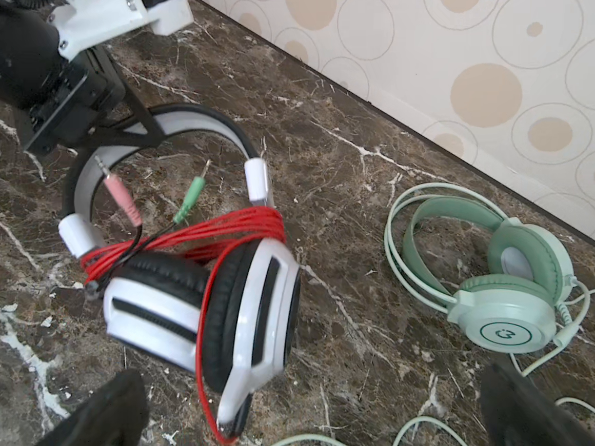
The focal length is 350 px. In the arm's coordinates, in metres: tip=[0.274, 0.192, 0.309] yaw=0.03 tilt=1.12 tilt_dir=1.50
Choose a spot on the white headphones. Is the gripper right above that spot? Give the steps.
White headphones: pixel (154, 293)
Spot straight below the gripper: (250, 438)
Offset right in the picture ≈ -0.068 m
Offset up in the picture ≈ 0.054 m
Picture right, in the arm's axes = (cos(yaw), sin(yaw)) = (cos(0.03), sin(0.03)) = (1.000, 0.030)
Picture up, in the arm's axes = (-sin(yaw), cos(yaw)) = (-0.030, 1.000)
Move = offset right * picture right + offset up * picture up = -0.068 * (1.000, 0.030) + 0.054 * (-0.030, 1.000) = (-0.070, 0.052) m
Goal = tip + move = (0.274, 0.192) + (-0.070, 0.052) = (0.204, 0.244) m
Distance to move = sqrt((-0.070)^2 + 0.052^2) = 0.087 m
Lined up (within 0.02 m)? 0.087 >= 0.02, so no
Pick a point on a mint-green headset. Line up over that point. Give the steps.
Mint-green headset: pixel (502, 306)
Spot straight below the gripper: (250, 438)
Offset right in the picture ≈ 0.245 m
Offset up in the picture ≈ 0.103 m
Picture right, in the arm's axes = (cos(yaw), sin(yaw)) = (cos(0.03), sin(0.03)) = (1.000, 0.030)
Picture up, in the arm's axes = (-sin(yaw), cos(yaw)) = (-0.030, 1.000)
Move = offset right * picture right + offset up * picture up = 0.245 * (1.000, 0.030) + 0.103 * (-0.030, 1.000) = (0.242, 0.110) m
Goal = tip + move = (0.274, 0.192) + (0.242, 0.110) = (0.516, 0.302) m
Distance to move = sqrt(0.242^2 + 0.110^2) = 0.266 m
Lined up before moving (within 0.02 m)? 0.266 >= 0.02, so no
